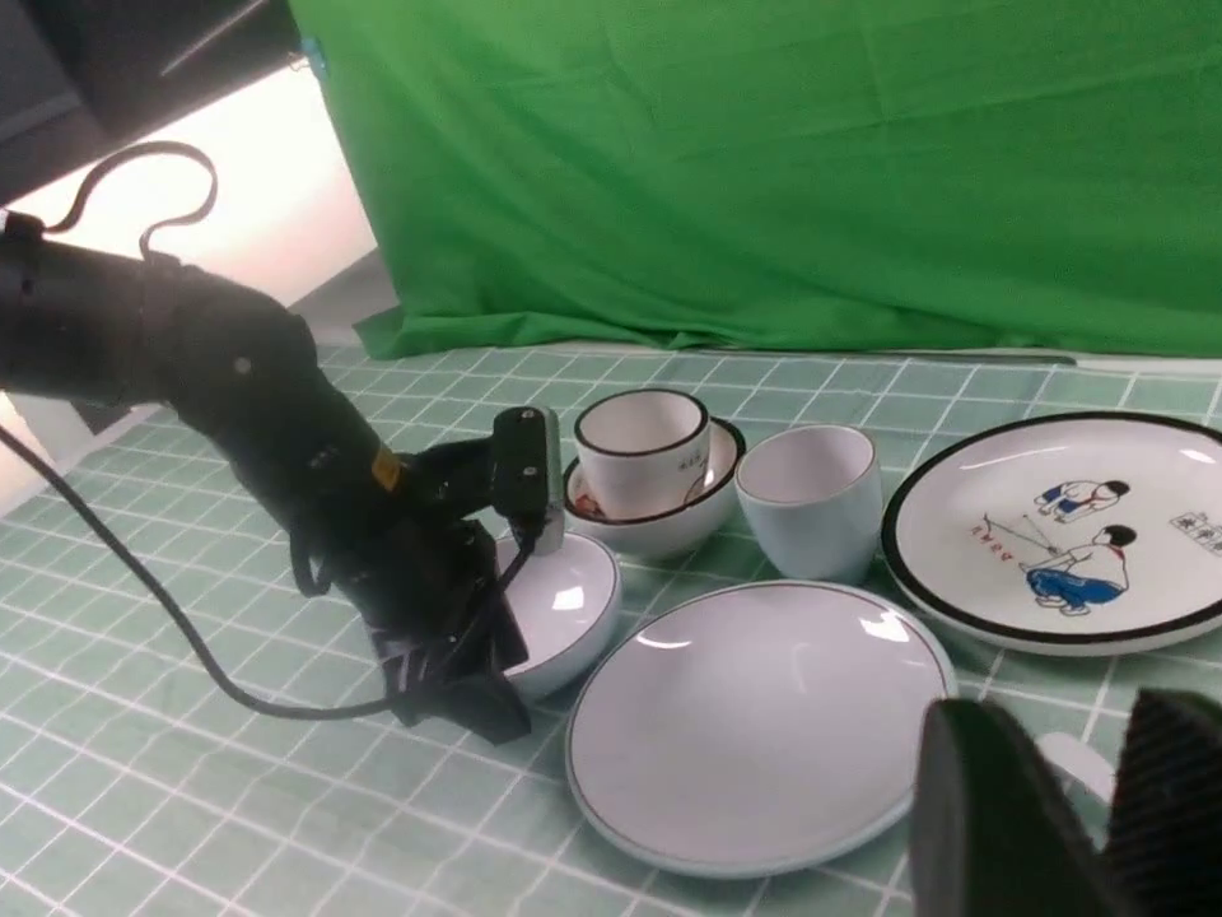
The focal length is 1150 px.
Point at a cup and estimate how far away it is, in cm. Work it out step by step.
Pixel: (805, 479)
Endpoints: (810, 426), (810, 578)
Apparent size = 578 - 426 = 152 px
Actual size ≈ 8.2 cm
Distance = focal length × actual size / apparent size = 1150 × 8.2 / 152 = 62.0 cm
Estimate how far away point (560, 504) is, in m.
0.523
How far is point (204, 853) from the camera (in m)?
0.582
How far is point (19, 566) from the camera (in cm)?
90.8
